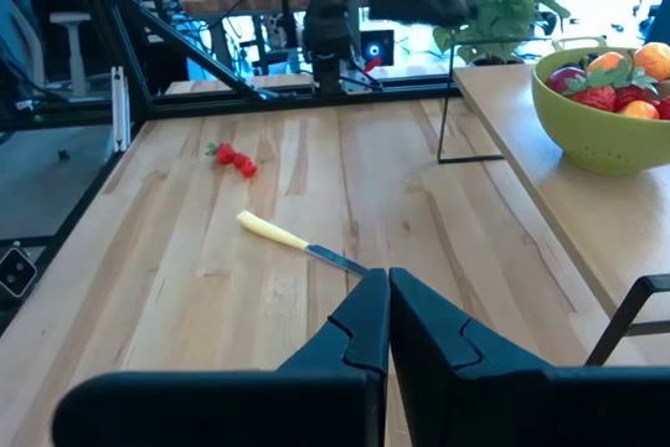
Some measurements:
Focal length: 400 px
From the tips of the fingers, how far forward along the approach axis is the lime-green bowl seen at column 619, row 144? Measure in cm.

19.6

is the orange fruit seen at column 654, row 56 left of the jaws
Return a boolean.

False

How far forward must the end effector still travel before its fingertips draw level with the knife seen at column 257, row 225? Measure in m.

0.383

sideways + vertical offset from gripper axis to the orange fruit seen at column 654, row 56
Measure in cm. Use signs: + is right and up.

[20.7, 6.7]

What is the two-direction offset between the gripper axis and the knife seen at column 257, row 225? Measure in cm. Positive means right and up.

[-13.7, -12.8]

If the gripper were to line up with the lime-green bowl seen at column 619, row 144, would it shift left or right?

right

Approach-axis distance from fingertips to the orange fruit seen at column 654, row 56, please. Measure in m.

0.220

